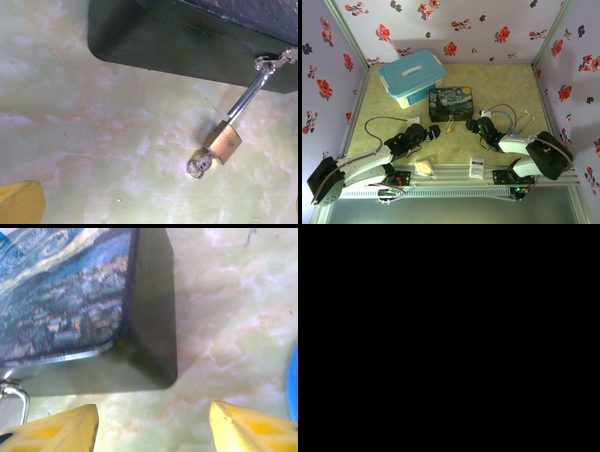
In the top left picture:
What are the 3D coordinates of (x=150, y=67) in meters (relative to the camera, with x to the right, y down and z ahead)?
(0.001, -0.034, 0.193)

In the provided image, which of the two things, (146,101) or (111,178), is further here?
(146,101)

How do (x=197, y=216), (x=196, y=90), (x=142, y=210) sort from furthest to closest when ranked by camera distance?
(x=196, y=90) → (x=197, y=216) → (x=142, y=210)

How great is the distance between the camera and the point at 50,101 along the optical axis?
159 mm

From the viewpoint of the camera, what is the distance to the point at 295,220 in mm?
249

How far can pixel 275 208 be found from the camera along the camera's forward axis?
0.784 ft

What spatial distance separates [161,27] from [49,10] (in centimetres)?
8.3

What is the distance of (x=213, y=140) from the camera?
196 mm

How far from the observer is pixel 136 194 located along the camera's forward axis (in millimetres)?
174

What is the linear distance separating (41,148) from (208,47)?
0.118 metres

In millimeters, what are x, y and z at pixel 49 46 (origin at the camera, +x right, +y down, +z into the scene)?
(-63, -42, 164)

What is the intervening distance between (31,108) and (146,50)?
7.8 cm

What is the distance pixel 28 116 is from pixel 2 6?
2.68 inches

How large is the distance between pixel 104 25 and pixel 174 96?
8.2 cm

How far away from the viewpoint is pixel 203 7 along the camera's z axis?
0.389 ft

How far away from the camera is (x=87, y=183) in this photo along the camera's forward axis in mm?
160

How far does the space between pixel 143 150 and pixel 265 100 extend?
0.158 metres

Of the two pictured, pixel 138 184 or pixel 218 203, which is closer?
pixel 138 184

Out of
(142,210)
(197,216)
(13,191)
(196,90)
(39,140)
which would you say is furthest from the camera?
(196,90)

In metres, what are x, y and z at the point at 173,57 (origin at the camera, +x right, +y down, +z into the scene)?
(0.018, -0.038, 0.176)

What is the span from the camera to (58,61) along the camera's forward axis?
0.542 feet

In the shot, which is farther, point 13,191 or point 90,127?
point 90,127

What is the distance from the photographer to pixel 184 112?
20.7 centimetres
